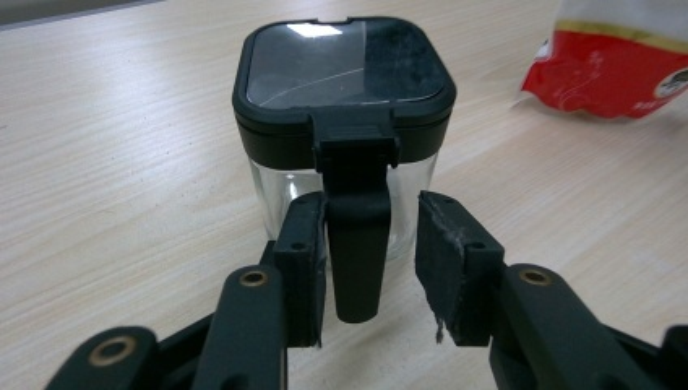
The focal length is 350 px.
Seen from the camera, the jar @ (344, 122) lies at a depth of 9.8 cm.
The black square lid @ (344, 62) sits 12.4 cm from the camera.
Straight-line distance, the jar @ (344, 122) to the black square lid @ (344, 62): 3.7 cm.
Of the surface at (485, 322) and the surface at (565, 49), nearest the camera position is the surface at (485, 322).
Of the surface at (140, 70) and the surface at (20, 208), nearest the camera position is the surface at (20, 208).
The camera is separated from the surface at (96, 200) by 20.1 cm.
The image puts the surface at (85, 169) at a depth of 21.8 cm.
